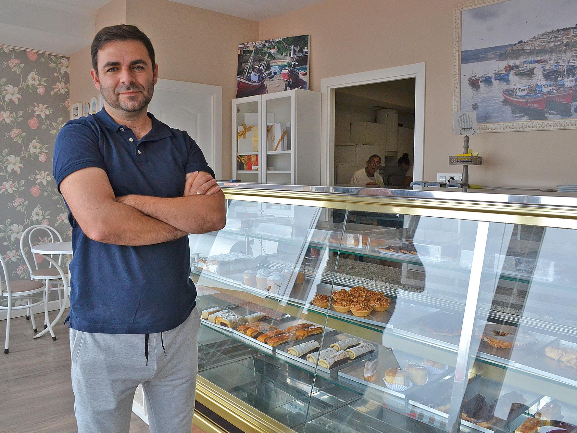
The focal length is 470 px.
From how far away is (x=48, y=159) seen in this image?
5.03 metres

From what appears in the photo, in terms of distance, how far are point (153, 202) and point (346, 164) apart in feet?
18.1

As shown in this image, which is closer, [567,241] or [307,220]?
[567,241]

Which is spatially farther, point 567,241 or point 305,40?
point 305,40

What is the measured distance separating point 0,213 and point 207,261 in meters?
3.25

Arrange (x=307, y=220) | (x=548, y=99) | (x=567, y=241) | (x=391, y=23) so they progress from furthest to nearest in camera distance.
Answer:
(x=391, y=23) > (x=548, y=99) > (x=307, y=220) > (x=567, y=241)

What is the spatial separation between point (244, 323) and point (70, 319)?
112 centimetres

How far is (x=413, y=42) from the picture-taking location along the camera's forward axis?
388cm

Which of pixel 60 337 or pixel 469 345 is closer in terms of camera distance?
pixel 469 345

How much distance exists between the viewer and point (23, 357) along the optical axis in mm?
3718

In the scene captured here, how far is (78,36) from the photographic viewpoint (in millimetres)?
4459

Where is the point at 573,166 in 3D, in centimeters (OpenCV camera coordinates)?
(193, -34, 319)

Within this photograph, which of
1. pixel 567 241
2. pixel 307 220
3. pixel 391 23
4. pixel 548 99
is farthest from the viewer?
pixel 391 23

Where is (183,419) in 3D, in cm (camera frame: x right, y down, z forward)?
(-33, 64, 150)

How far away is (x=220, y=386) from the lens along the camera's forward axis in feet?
7.53

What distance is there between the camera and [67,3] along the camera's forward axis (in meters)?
4.29

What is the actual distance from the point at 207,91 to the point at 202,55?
0.35 m

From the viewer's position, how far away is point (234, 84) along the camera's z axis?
508cm

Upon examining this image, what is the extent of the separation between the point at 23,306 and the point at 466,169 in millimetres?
3862

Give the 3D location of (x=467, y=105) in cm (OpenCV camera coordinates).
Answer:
(137, -85, 359)

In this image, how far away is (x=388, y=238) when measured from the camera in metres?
1.73

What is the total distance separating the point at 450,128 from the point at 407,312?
2.45m

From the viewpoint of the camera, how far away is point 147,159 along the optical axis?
4.65ft
